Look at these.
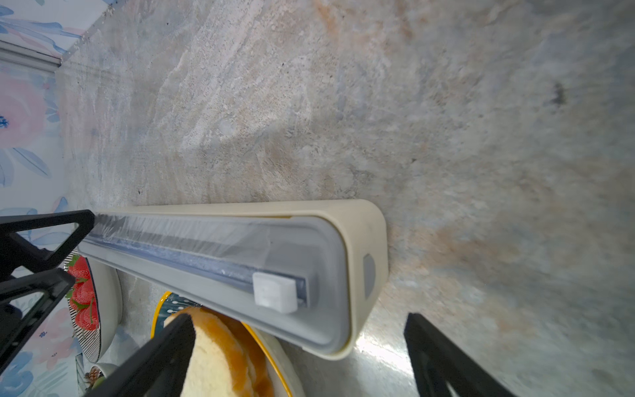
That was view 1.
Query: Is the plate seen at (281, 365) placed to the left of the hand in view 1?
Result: Yes.
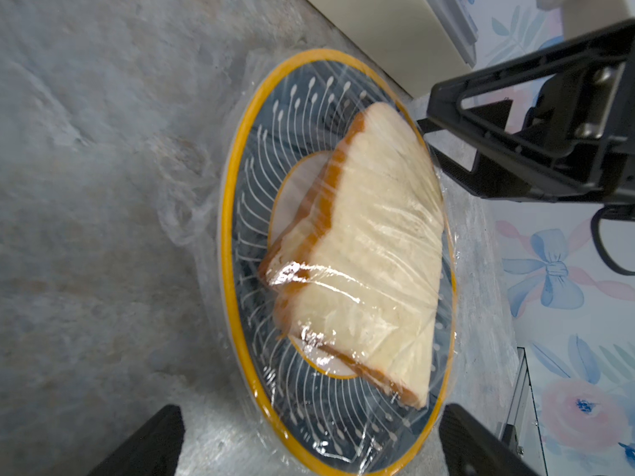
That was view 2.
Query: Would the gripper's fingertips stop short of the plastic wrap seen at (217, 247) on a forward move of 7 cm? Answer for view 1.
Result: No.
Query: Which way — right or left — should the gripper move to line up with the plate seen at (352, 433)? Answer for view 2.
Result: Right.
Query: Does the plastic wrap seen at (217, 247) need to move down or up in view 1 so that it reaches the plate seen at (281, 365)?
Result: Down.
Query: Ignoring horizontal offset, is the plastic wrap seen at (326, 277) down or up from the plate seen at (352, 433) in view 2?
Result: Up.
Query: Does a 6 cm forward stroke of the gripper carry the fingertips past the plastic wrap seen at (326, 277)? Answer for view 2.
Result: Yes.
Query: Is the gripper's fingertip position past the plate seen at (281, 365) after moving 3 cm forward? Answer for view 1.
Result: Yes.
